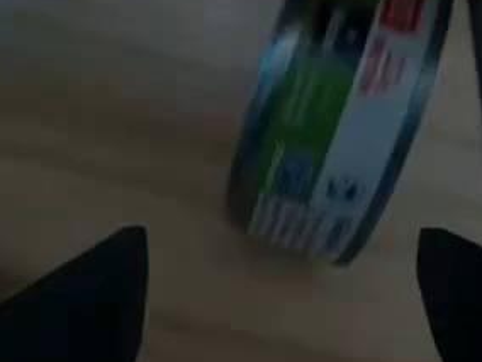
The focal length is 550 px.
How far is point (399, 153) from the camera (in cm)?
11.3
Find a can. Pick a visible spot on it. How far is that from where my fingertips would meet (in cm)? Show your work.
Where the fingertips would meet: pixel (288, 243), depth ~ 10.9 cm
Can: pixel (341, 96), depth ~ 11.2 cm
Ahead = object depth - fingertip depth = 11.2 - 10.9 = 0.3 cm
Right of the fingertips ~ 1.1 cm
Down from the fingertips ~ -2.9 cm
Distance = sqrt(ahead**2 + right**2 + down**2) = sqrt(0.3**2 + 1.1**2 + (-2.9)**2) = 3.1 cm
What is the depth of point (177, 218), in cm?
17.0
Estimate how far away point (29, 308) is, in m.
0.07
